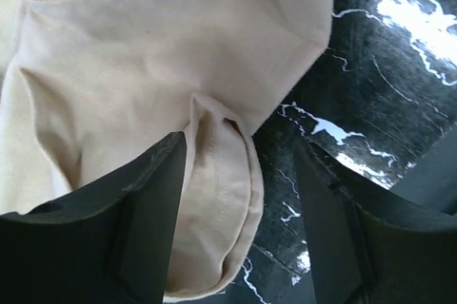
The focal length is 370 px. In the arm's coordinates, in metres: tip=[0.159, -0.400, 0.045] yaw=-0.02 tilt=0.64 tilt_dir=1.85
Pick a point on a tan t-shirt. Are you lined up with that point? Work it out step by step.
Tan t-shirt: at (127, 7)
Where the gripper would land, going straight down: (247, 132)
Offset right in the picture ≈ -0.043 m
Offset up in the picture ≈ 0.054 m
Picture right, in the arm's axes = (cos(yaw), sin(yaw)) = (cos(-0.02), sin(-0.02)) = (1.000, -0.020)
Picture up, in the arm's axes = (-sin(yaw), cos(yaw)) = (0.020, 1.000)
Move = offset right * picture right + offset up * picture up = -0.043 * (1.000, -0.020) + 0.054 * (0.020, 1.000) = (-0.042, 0.055) m
Target = tip + move = (0.159, -0.400) + (-0.042, 0.055) = (0.117, -0.345) m
Distance to move = sqrt((-0.042)^2 + 0.055^2) = 0.069 m
Lined up (within 0.02 m)? 0.069 >= 0.02, so no
